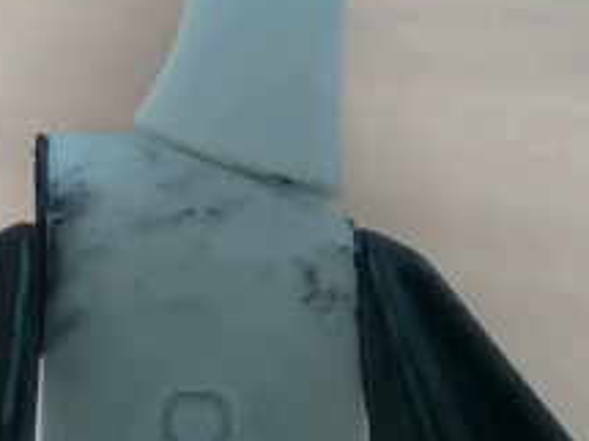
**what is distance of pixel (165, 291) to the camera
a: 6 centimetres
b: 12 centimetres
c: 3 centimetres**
b

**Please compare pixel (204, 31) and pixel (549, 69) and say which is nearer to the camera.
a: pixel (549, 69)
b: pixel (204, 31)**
b

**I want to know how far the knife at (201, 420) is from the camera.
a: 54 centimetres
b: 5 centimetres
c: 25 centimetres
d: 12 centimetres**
d

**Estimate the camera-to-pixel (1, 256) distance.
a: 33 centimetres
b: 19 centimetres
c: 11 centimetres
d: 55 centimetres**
c

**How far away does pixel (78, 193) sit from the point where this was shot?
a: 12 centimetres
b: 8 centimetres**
a

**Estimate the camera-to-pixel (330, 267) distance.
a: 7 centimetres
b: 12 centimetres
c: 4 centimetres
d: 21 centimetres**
b

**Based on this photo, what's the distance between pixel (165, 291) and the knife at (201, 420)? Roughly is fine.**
2 centimetres.

